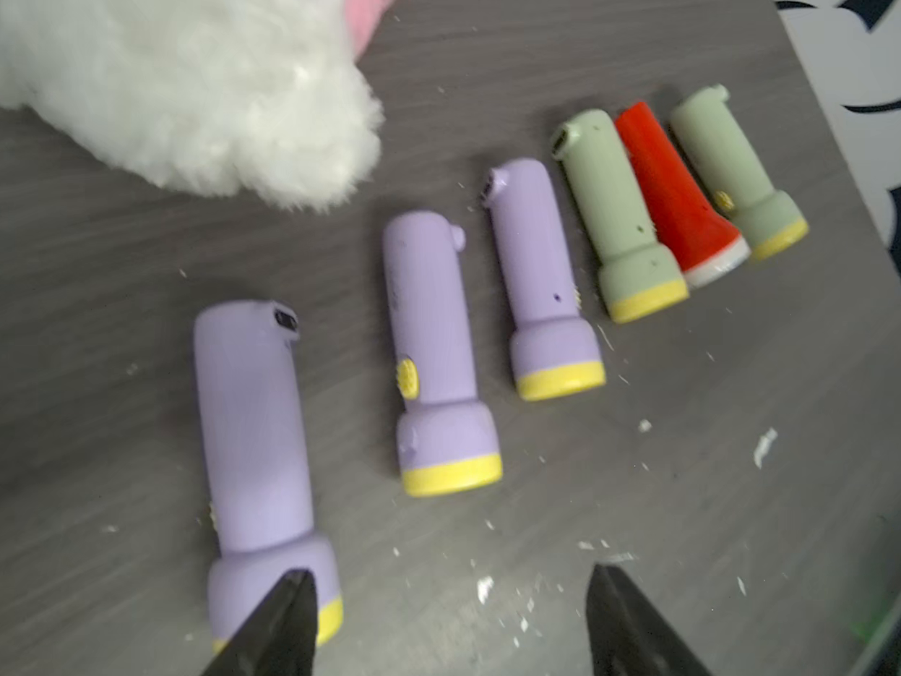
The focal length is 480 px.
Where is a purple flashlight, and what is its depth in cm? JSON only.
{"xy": [448, 439], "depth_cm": 20.1}
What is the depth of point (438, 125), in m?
0.287
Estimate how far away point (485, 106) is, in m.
0.304
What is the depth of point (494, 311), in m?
0.275
